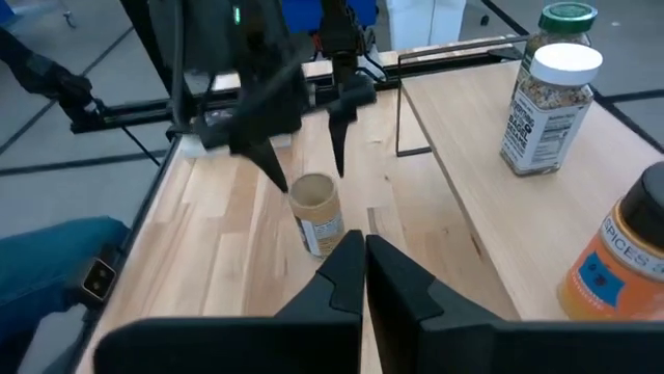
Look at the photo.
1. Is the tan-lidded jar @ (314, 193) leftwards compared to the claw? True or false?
True.
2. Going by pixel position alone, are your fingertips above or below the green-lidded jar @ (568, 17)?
Below.
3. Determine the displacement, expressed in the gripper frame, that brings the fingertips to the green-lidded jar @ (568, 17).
Right: 19.9 cm, up: 9.6 cm and forward: 24.0 cm.
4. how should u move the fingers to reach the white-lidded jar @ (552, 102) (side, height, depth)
Right: 15.8 cm, up: 2.9 cm and forward: 17.2 cm.
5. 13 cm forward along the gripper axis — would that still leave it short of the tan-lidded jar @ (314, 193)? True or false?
True.
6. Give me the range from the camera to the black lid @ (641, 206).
15.8 cm.
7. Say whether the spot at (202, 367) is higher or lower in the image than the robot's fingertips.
Lower.
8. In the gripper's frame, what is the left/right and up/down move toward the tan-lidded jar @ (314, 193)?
Left: 3.4 cm and down: 8.6 cm.
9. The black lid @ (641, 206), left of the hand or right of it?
Right.
